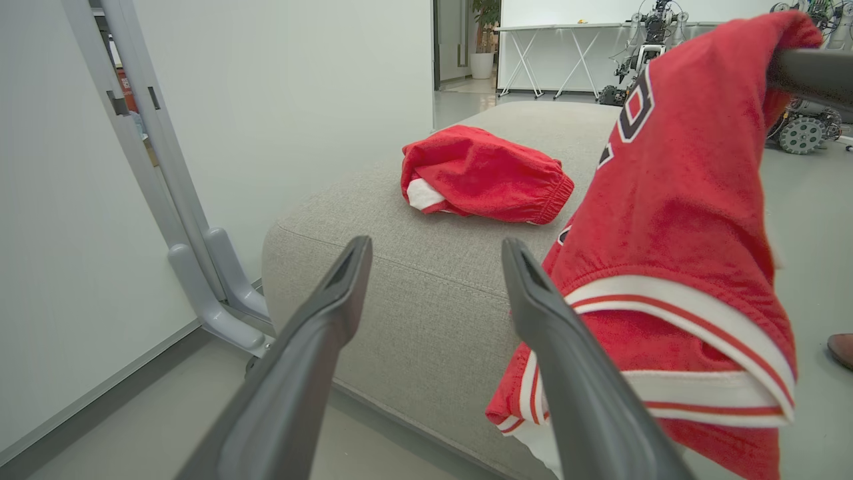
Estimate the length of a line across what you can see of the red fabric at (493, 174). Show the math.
True size ≈ 18.3 cm
Edge pixels: (402, 165), (572, 182)
Size in pixels = √((572 - 402)² + (182 - 165)²) = 171 px
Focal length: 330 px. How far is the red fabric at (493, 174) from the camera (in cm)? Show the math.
Depth = focal length × true size / size in pixels = 330 × 18.3 / 171 = 35.3 cm
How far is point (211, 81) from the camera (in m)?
0.57
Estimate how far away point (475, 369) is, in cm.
31.2
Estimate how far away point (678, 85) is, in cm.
14.9
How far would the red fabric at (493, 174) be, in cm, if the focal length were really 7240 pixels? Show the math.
Depth = focal length × true size / size in pixels = 7240 × 18.3 / 171 = 774.8 cm
